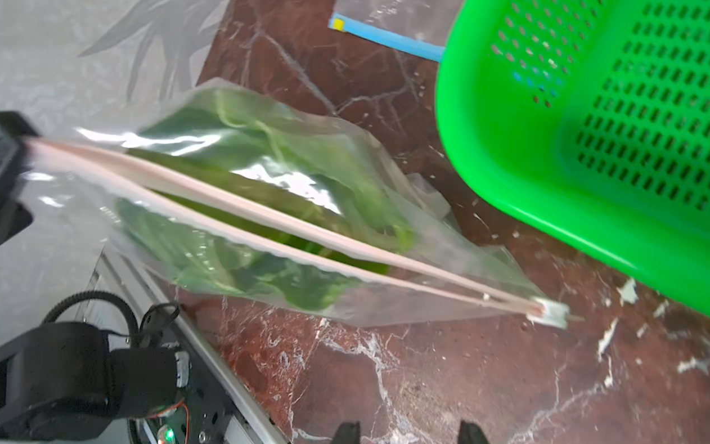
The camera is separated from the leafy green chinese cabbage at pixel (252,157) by 16.9 centimeters.
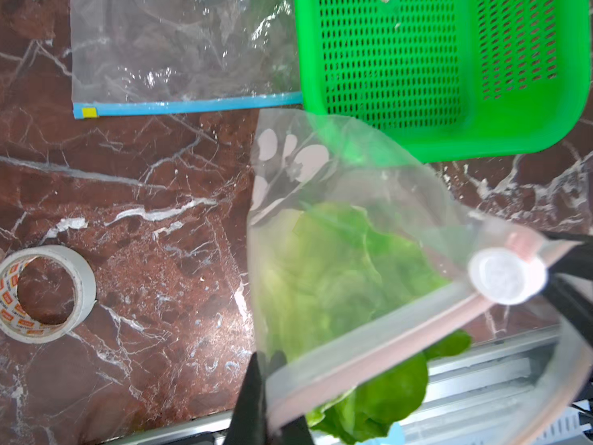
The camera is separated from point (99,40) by 27.4 centimeters.
